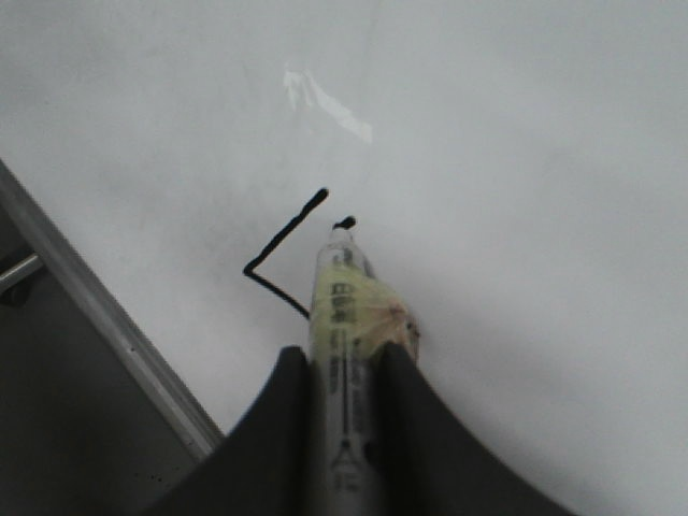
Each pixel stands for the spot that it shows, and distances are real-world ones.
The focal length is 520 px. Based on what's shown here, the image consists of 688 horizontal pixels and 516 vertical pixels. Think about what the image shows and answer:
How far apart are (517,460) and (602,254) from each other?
2.73 inches

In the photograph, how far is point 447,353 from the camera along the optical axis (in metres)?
0.17

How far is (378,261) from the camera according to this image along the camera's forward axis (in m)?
0.18

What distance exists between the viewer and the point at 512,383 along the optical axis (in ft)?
0.54

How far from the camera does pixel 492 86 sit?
0.16 metres

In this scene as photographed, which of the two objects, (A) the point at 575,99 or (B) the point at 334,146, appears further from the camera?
(B) the point at 334,146

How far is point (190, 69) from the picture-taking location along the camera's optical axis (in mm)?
225

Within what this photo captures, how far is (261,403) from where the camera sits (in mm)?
90

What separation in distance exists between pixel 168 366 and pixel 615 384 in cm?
18.4

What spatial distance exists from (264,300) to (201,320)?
0.04 metres

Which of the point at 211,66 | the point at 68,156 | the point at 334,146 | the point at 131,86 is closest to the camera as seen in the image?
the point at 334,146

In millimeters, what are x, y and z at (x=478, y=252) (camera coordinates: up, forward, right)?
(-2, 167, 41)

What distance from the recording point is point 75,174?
0.27 meters

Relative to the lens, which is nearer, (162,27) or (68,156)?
(162,27)

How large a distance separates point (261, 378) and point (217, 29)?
0.471 ft

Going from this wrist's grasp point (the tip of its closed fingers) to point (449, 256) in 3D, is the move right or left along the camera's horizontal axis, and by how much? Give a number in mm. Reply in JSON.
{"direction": "right", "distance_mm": 33}

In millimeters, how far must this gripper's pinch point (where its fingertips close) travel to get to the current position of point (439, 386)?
69

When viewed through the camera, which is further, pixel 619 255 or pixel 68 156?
pixel 68 156

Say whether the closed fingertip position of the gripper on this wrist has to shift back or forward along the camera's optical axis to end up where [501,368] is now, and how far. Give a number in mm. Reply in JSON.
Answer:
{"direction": "forward", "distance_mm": 49}

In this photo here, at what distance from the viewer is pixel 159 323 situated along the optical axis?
24.4 centimetres

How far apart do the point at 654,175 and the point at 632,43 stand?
36mm

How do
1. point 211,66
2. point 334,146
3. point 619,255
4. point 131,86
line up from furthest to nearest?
point 131,86 → point 211,66 → point 334,146 → point 619,255

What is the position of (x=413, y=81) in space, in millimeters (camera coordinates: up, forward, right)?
(55, 174, 21)

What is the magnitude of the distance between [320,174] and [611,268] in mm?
101

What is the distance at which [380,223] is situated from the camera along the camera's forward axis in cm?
18.4

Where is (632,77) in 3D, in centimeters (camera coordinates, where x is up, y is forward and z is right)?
(4.5, 14.2, 7.6)

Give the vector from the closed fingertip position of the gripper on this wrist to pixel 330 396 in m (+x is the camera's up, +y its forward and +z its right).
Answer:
(0.005, -0.021, -0.004)
